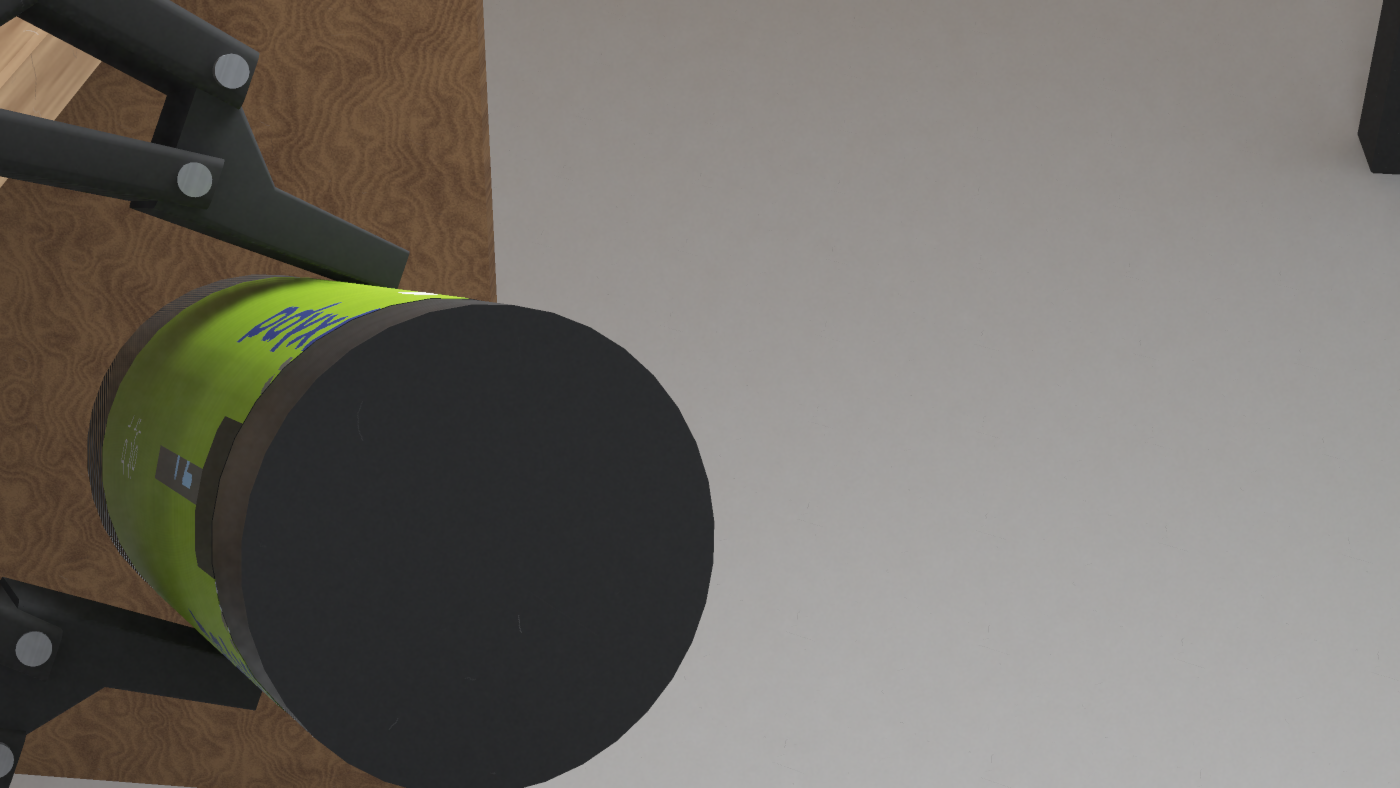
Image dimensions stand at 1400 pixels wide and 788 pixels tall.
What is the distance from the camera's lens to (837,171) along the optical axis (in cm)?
252.3

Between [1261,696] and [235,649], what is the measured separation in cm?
160.4

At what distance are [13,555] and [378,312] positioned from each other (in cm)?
138.2

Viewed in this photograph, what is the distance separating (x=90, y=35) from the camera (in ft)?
0.924

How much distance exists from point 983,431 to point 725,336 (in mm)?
298

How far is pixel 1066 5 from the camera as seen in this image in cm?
294.6

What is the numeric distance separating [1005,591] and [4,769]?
1626 mm

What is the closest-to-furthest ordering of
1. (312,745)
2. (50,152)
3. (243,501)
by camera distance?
(243,501) → (50,152) → (312,745)

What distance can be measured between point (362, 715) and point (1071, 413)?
190.7 cm

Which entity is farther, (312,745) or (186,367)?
(312,745)

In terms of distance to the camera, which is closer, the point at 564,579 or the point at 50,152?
the point at 564,579

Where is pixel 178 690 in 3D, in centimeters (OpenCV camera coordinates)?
(-7.0, 4.0, 28.9)

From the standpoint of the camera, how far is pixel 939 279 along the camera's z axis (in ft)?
7.587

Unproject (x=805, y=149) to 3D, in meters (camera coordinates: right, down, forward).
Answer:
(0.125, -0.290, 2.570)

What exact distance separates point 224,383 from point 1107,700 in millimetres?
1556

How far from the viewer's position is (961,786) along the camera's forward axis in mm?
1657

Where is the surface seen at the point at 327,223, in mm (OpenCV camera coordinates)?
(-50, -23, 293)

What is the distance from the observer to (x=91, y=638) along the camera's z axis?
0.933 ft

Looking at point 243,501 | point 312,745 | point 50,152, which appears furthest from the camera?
point 312,745

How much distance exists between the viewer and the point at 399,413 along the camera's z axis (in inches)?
9.03

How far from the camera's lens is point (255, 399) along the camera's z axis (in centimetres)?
23.9

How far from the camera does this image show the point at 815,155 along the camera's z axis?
8.389 ft
